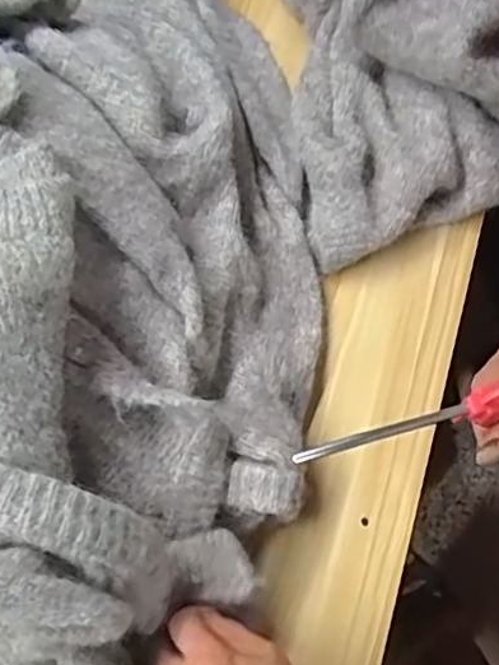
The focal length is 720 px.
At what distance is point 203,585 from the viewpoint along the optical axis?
1.659ft

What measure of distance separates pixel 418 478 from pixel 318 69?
38.9 centimetres

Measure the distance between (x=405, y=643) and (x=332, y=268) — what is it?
739mm

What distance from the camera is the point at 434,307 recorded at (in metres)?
0.66

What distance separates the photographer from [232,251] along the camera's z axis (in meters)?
0.57

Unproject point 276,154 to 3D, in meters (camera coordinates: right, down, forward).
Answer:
(0.025, -0.161, 0.641)

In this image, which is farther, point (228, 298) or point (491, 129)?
point (491, 129)

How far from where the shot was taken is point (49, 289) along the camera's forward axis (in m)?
0.45

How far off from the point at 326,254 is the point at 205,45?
0.765 ft

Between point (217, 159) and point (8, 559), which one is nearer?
point (8, 559)

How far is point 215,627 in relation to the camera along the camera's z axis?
18.96 inches

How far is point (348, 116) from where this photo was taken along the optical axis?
0.65 metres

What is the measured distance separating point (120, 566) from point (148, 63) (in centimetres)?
43.7

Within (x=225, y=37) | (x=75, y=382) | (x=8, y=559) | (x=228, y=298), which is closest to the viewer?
(x=8, y=559)

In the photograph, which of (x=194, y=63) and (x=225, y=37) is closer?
(x=194, y=63)

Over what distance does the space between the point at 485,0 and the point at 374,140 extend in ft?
0.47

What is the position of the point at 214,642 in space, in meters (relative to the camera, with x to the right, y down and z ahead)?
(-0.021, 0.191, 0.456)

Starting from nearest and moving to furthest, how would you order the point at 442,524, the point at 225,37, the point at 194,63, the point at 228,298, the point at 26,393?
1. the point at 26,393
2. the point at 228,298
3. the point at 194,63
4. the point at 225,37
5. the point at 442,524

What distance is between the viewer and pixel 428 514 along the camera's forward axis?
1.26 m

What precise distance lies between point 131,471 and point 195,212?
0.22m

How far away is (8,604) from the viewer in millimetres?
388

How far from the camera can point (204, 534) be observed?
20.22 inches

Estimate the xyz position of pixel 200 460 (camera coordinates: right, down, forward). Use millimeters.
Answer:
(-34, 88, 506)
